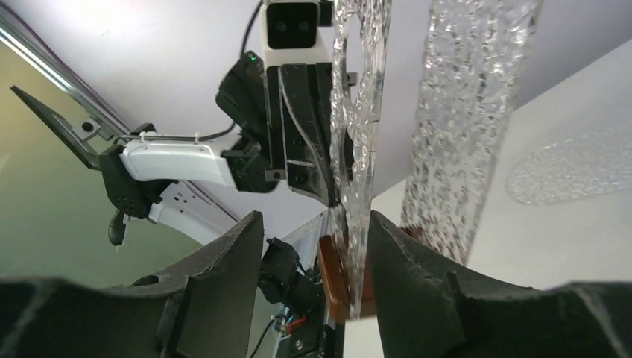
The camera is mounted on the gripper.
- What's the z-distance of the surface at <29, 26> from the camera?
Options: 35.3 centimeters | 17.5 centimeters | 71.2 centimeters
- 71.2 centimeters
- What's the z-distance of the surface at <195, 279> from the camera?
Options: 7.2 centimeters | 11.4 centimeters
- 7.2 centimeters
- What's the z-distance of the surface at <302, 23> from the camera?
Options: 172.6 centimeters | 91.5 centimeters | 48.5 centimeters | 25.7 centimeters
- 25.7 centimeters
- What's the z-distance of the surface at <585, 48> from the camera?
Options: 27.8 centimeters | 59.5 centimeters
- 59.5 centimeters
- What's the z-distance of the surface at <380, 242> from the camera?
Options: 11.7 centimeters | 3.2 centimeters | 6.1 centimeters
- 11.7 centimeters
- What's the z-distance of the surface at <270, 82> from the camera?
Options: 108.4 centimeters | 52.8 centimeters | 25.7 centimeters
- 25.7 centimeters
